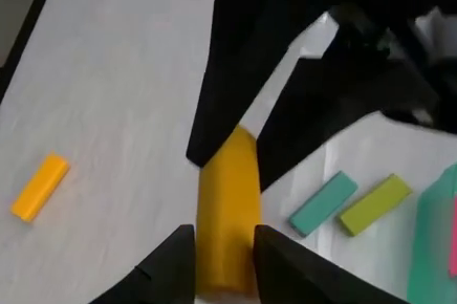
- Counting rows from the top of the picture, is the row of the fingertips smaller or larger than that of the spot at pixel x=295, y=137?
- Larger
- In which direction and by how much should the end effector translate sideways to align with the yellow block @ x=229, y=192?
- Right by 0.4 centimetres
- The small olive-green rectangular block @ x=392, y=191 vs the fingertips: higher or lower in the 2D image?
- Higher
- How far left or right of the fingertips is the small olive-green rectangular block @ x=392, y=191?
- Right by 19.1 centimetres
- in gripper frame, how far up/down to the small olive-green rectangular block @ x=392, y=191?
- Down by 6.6 centimetres
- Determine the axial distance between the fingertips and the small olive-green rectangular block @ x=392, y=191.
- 21.4 centimetres
